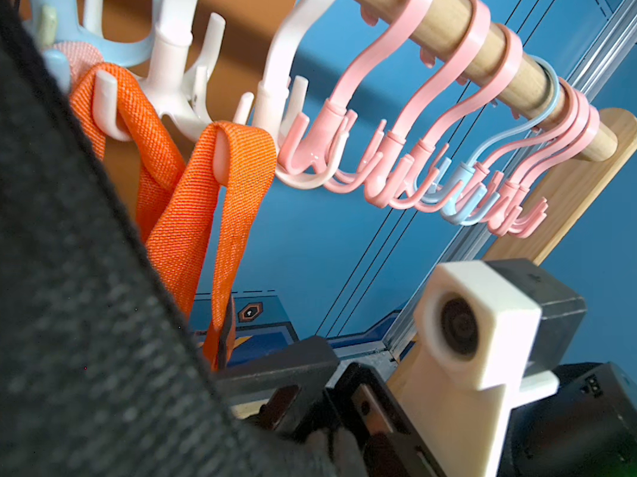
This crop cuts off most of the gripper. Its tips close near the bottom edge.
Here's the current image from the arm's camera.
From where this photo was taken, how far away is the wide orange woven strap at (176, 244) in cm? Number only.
17.8

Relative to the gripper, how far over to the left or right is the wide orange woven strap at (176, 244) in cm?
7.0 to the left

